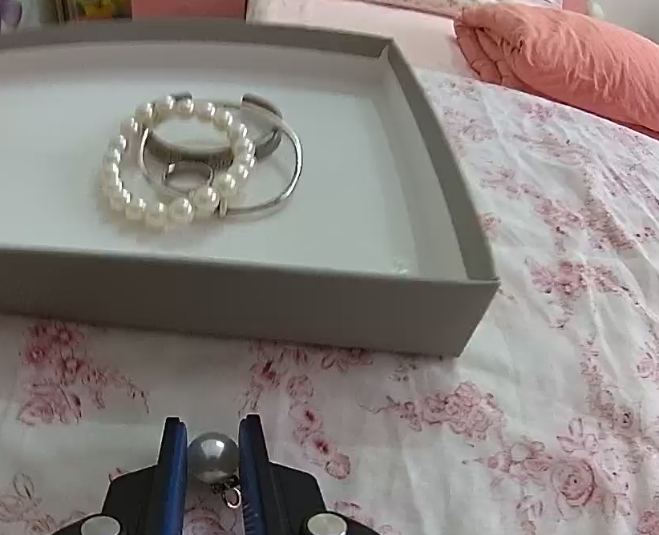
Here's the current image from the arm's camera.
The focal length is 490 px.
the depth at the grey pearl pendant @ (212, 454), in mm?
110 millimeters

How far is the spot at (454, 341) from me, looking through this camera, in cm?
15.0 centimeters

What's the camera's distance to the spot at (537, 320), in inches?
7.0 inches

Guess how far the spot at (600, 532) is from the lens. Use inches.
4.7 inches

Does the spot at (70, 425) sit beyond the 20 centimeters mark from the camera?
no

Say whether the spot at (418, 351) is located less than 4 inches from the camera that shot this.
no

